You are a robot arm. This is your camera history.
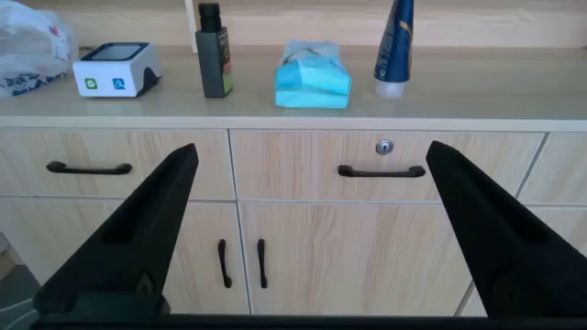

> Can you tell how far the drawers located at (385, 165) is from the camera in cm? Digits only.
42.2
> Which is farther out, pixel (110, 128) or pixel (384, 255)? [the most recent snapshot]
pixel (384, 255)
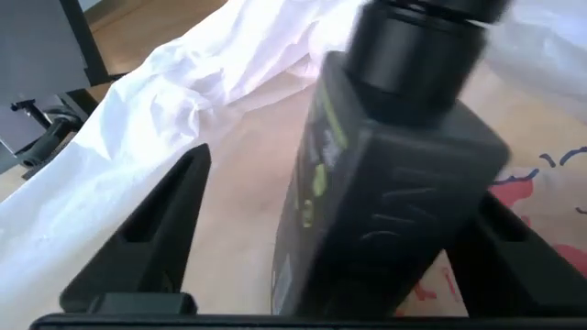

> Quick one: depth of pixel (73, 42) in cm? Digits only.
24.0
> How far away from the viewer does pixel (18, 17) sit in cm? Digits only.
28.0
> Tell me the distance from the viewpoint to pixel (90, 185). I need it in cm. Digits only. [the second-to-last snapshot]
44.6
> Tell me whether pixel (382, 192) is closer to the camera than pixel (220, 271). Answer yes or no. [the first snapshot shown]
Yes.
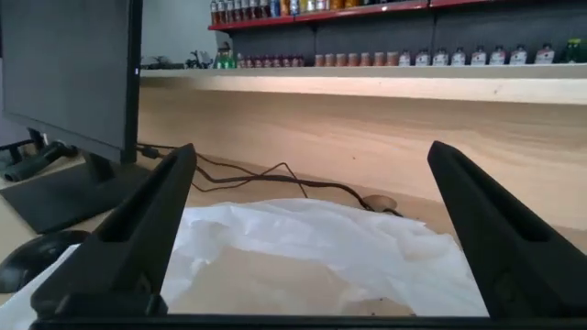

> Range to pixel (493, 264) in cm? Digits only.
8.4
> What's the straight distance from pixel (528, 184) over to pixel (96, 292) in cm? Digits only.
43.1
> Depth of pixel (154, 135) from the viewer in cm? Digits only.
73.3
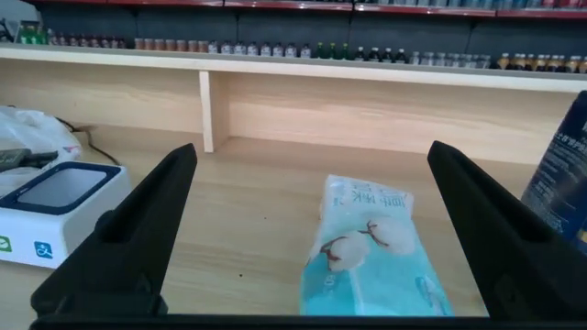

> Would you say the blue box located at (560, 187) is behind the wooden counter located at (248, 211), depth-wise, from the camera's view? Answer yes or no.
No.
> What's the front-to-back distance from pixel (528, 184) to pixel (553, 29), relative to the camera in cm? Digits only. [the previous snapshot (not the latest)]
114.1
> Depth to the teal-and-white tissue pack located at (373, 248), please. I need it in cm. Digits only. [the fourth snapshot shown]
25.2
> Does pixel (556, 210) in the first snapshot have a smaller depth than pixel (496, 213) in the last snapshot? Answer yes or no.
No.
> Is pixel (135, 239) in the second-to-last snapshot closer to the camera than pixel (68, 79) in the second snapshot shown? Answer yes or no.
Yes.
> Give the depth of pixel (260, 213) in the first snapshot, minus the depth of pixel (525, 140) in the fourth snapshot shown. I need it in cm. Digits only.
-11.7
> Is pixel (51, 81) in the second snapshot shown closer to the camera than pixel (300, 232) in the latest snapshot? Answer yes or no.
Yes.
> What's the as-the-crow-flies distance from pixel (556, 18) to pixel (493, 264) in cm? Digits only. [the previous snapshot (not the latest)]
200.9
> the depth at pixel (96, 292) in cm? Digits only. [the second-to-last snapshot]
6.3
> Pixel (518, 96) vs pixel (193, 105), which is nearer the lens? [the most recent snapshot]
pixel (518, 96)
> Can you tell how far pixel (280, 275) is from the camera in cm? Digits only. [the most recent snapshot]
33.6
